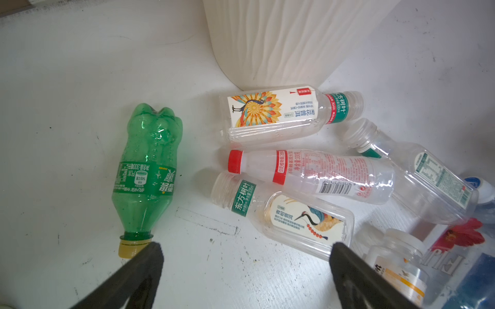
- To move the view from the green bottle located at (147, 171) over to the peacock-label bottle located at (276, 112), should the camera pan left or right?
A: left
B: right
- B
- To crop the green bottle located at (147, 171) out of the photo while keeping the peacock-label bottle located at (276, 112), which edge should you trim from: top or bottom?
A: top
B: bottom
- B
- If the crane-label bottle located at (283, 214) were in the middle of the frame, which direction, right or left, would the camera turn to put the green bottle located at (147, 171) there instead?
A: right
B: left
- B
